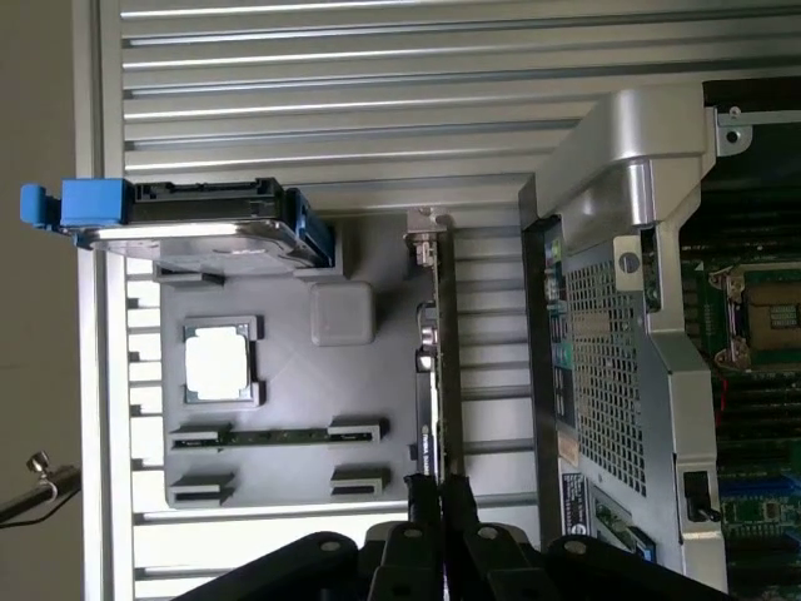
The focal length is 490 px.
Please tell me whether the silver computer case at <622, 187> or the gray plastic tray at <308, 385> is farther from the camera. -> The gray plastic tray is further.
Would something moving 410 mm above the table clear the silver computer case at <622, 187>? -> yes
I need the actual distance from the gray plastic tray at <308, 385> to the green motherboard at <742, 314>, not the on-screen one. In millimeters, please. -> Looks like 313 mm.
